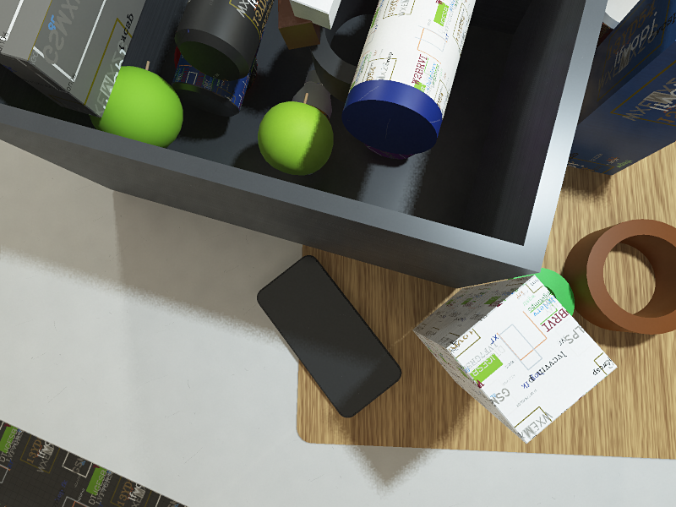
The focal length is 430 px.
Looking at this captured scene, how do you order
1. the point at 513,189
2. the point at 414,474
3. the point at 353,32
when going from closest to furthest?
the point at 513,189
the point at 414,474
the point at 353,32

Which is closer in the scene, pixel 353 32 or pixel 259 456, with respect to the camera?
pixel 259 456

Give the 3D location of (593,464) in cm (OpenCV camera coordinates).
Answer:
(25.1, 20.7, 42.0)

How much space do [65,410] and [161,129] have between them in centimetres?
32.2

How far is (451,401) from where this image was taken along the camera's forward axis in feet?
1.42

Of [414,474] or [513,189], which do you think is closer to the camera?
[513,189]

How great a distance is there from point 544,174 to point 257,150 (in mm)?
324

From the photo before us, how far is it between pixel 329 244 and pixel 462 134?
0.20m

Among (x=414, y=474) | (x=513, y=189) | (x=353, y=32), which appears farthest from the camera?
(x=353, y=32)

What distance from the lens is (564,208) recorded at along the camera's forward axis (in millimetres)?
449

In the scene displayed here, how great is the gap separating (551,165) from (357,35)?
0.33 meters

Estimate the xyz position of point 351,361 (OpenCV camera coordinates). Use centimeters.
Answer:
(1.4, 11.0, 43.7)

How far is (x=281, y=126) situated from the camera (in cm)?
36.1

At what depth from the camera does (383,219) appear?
0.782 ft

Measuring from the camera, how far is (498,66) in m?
0.47

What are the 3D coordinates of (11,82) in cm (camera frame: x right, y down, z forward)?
(-24.8, -13.0, 32.4)

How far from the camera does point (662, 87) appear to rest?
29.4 centimetres

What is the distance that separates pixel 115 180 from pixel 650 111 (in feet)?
1.46

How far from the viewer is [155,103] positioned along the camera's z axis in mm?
370

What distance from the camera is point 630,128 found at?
1.162ft

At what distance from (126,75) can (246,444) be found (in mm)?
369

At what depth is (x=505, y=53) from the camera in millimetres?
471
